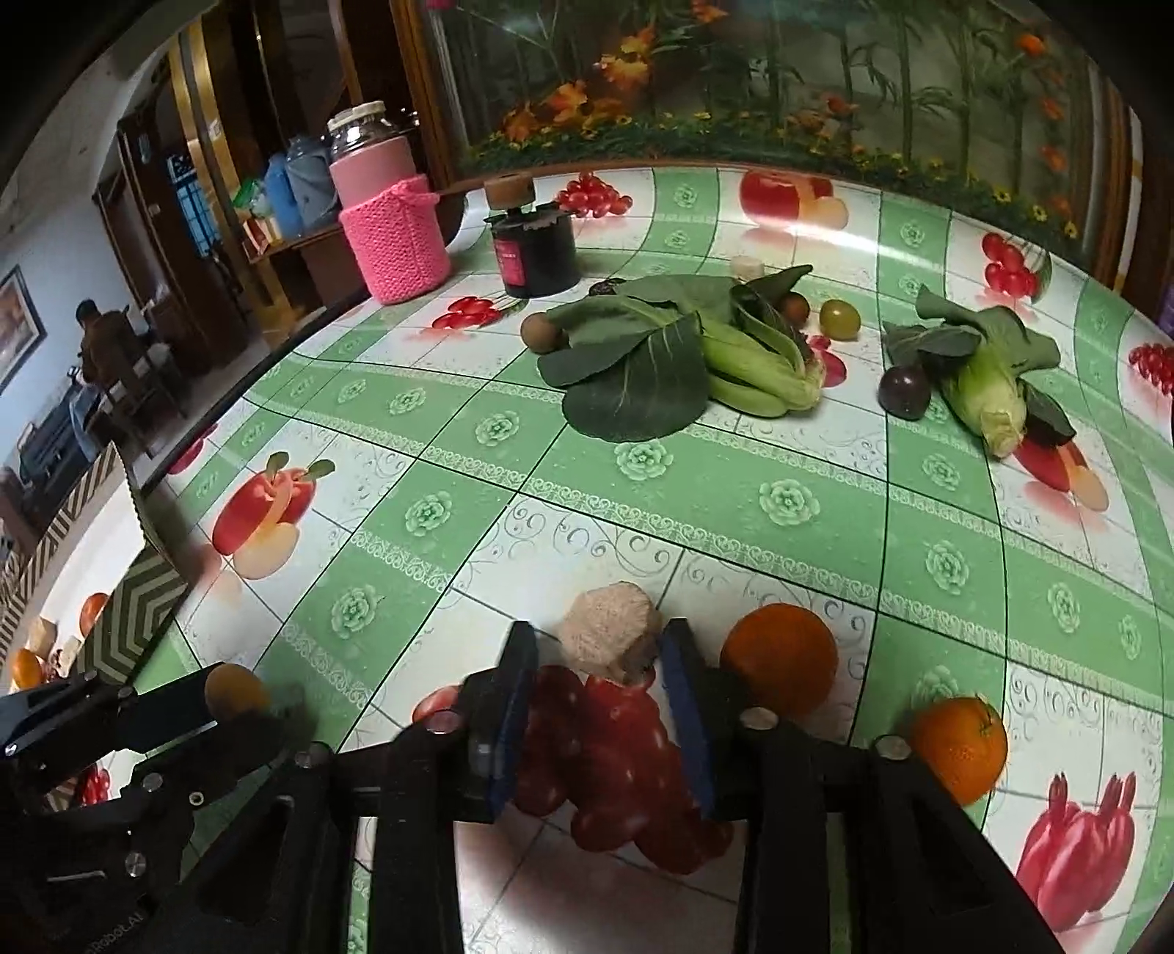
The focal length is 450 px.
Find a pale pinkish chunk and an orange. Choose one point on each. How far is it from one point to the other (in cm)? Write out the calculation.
Pale pinkish chunk: at (610, 639), depth ≈ 11.3 cm
Orange: at (778, 659), depth ≈ 9.7 cm
Gap in the image plane ≈ 3.9 cm
Depth gap = 11.3 - 9.7 = 1.6 cm
Total distance = √(gap in the image plane² + depth gap²) = √(3.9² + 1.6²) = 4.2 cm
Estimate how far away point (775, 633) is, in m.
0.101
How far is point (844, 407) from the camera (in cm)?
18.2
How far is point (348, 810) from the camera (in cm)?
6.1
